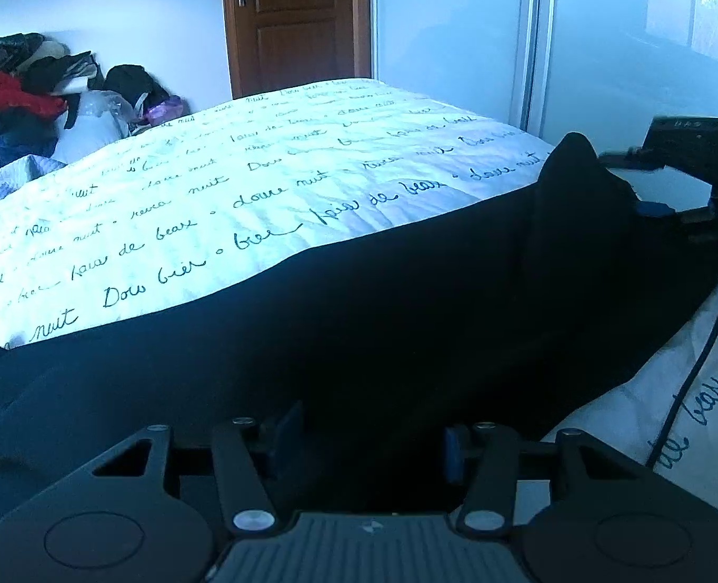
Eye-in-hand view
distance the spot at [524, 23] and the brown door seen at [296, 25]
(Unit: inches) Answer: 73.5 inches
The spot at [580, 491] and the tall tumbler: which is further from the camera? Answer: no tall tumbler in view
